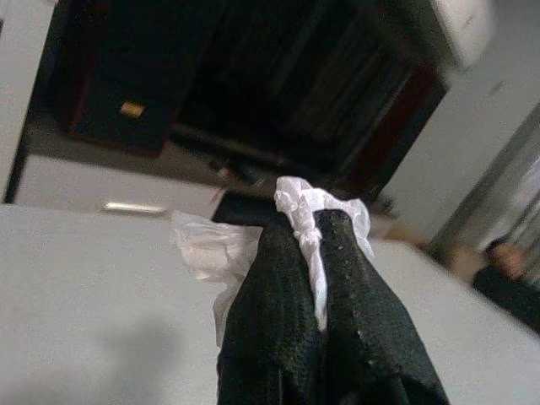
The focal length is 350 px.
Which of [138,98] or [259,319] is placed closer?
[259,319]

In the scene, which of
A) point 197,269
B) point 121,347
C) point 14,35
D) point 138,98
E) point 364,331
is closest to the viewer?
point 364,331

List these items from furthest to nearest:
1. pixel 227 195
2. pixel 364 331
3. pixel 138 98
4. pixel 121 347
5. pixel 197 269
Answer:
pixel 227 195
pixel 138 98
pixel 121 347
pixel 197 269
pixel 364 331

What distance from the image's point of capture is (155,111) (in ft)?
2.649

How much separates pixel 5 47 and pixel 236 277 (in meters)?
0.669

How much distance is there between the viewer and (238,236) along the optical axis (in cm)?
11.4

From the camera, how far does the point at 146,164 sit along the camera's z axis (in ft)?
2.753

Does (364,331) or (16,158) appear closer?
(364,331)

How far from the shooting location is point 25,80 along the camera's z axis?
58.2 centimetres

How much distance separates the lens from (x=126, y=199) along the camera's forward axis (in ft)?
2.781

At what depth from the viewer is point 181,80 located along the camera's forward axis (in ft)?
2.640

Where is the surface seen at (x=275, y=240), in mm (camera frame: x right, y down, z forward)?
(1, 8, 75)

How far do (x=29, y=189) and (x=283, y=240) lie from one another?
2.615 feet

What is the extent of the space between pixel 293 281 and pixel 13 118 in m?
0.729

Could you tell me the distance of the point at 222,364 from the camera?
2.36 inches

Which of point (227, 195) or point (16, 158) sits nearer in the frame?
point (16, 158)

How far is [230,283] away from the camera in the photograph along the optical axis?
0.339 ft

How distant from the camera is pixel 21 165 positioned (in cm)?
66.3

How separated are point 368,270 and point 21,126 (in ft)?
2.428

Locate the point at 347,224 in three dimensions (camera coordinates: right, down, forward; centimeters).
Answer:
(1.7, 0.5, 8.0)

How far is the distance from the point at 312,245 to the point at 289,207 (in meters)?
0.018

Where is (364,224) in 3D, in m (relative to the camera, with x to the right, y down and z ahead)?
(0.025, 0.005, 0.093)

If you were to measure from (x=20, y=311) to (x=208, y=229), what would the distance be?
7.73 inches
